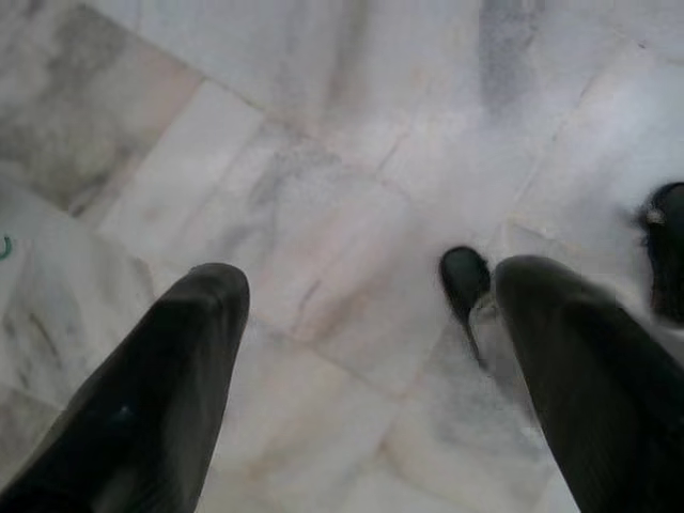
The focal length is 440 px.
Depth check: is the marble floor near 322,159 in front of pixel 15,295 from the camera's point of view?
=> yes
